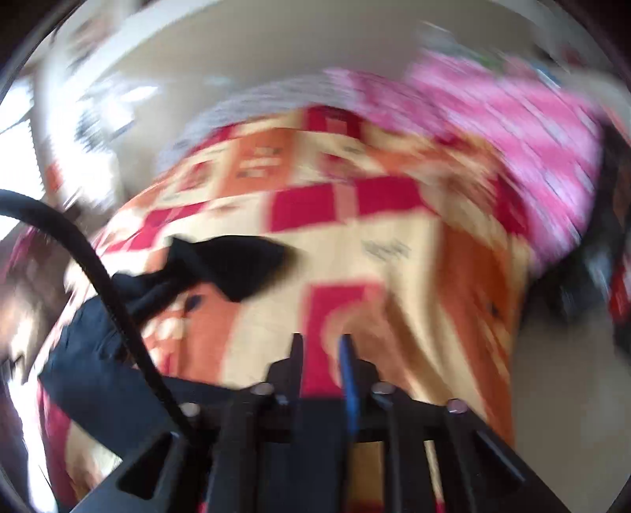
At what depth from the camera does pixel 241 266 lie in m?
0.320

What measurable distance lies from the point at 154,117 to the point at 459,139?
1.661 meters

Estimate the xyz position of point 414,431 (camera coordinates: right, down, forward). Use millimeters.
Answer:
(28, 44, 57)

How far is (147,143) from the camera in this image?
112.1cm

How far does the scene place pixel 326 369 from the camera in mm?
218

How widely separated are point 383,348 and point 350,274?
0.374 ft

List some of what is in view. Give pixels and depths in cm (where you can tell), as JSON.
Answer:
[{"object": "black cable", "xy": [98, 284]}, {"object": "blanket", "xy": [394, 236], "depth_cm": 30.8}, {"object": "pants", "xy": [236, 260], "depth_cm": 32.2}]

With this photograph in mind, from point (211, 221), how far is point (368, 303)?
1.021ft

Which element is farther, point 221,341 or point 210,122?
point 210,122

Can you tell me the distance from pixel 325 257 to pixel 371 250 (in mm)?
62

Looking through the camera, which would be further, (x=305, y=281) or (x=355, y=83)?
(x=355, y=83)

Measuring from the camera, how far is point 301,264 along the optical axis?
0.328 m

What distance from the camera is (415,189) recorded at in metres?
0.338

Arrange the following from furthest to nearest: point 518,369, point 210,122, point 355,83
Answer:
point 210,122 → point 355,83 → point 518,369

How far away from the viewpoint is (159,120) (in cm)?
103.7

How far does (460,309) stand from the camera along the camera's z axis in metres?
0.237

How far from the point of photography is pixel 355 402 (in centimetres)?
7.3

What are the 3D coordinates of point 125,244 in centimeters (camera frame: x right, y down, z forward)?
(-47.0, -8.8, 45.6)
